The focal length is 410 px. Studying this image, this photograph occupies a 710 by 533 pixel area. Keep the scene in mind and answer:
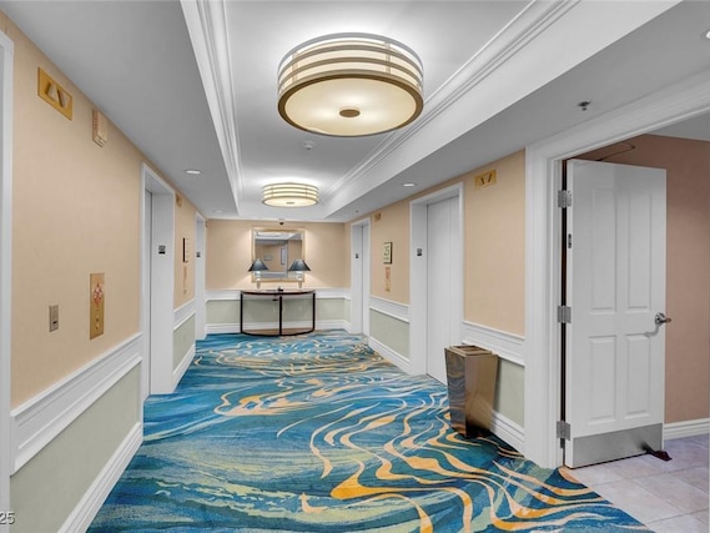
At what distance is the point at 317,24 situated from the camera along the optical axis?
2.10 m

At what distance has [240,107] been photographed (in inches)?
125

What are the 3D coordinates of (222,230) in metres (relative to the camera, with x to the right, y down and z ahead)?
(-2.63, -0.72, 7.96)

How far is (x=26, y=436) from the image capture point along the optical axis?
1.58 m

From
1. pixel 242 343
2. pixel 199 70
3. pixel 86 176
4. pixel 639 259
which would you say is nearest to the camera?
pixel 199 70

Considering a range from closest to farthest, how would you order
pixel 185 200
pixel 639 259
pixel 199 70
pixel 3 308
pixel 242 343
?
pixel 3 308, pixel 199 70, pixel 639 259, pixel 185 200, pixel 242 343

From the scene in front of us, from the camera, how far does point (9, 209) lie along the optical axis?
144 cm

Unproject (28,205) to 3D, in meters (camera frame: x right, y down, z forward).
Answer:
(-1.32, -0.25, 1.59)

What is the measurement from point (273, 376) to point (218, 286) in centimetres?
355

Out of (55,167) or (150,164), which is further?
(150,164)

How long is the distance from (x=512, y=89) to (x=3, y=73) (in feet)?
7.46

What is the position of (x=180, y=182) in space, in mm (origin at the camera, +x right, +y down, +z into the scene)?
(-1871, -894, 4273)

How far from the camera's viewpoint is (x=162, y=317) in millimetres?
4275

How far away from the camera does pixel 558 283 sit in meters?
2.87

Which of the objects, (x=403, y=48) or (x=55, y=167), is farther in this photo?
(x=403, y=48)

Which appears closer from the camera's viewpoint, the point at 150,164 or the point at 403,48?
the point at 403,48

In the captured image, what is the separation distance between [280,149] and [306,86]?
7.62 ft

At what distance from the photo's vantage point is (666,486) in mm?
2640

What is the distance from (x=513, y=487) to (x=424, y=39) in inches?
108

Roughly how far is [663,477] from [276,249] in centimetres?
680

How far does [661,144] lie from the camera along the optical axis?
3.28m

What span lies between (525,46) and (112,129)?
2.46m

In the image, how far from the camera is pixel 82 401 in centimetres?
209
